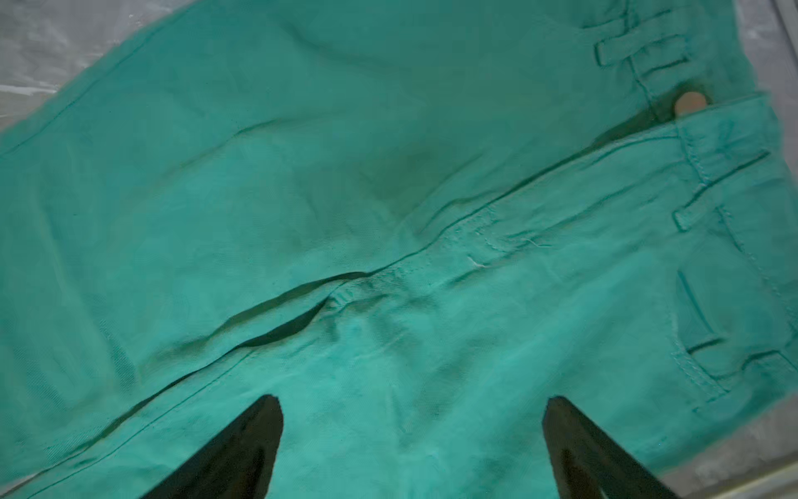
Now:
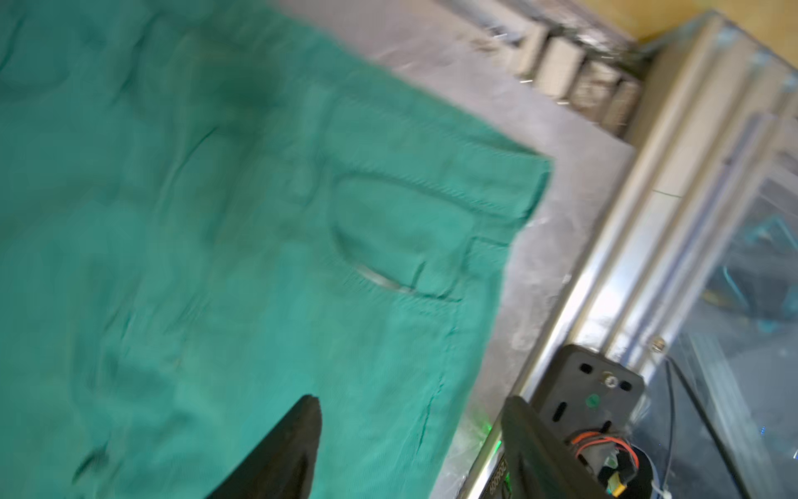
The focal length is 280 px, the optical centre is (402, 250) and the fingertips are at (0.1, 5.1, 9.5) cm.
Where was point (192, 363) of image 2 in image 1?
[499, 277]
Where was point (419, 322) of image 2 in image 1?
[681, 383]
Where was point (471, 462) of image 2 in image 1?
out of view
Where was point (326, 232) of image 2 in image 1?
[678, 263]
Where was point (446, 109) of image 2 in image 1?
out of view
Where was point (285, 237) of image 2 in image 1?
[649, 243]
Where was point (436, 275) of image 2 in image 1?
[723, 357]
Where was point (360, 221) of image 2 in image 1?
[702, 271]
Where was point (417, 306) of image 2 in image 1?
[688, 368]
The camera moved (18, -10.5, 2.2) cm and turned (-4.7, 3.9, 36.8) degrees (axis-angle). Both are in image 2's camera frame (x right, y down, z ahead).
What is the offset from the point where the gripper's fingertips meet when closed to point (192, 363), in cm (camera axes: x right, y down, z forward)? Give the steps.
Match in image 1: (499, 277)
Lens distortion: small
Corrected for the turn = (499, 277) rotated by (4.7, -3.9, -36.8) degrees = (470, 199)
Shift in x = 470 − 192 = 278 px
Pixels from centre = 470 − 402 = 68 px
Depth = (focal length × move right − pixels from centre × move ahead) ÷ shift = (280 × 18 − 68 × 2.2) ÷ 278 = (5040 − 149.6) ÷ 278 = 4890.4 ÷ 278 = 17.6 cm
Right of the camera ≈ -13.3 cm
Down from the camera ≈ 6.6 cm
From the fingertips = (right, down, depth) − fingertips = (-13.3, 6.6, 17.6) − (0.1, 5.1, 9.5) = (-13.4, 1.5, 8.1) cm
Between the fingers? no
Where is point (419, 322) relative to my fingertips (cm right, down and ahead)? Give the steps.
Match in image 1: (681, 383)
Lens distortion: small
Corrected for the turn = (681, 383) rotated by (4.7, -3.9, -36.8) degrees = (659, 179)
Shift in x = 659 − 419 = 240 px
Pixels from centre = 659 − 402 = 257 px
Depth = (focal length × move right − pixels from centre × move ahead) ÷ shift = (280 × 18 − 257 × 2.2) ÷ 240 = (5040 − 565.4) ÷ 240 = 4474.6 ÷ 240 = 18.6 cm
Right of the camera ≈ 1.1 cm
Down from the camera ≈ 4.5 cm
From the fingertips = (right, down, depth) − fingertips = (1.1, 4.5, 18.6) − (0.1, 5.1, 9.5) = (1.0, -0.6, 9.1) cm
Between the fingers? no
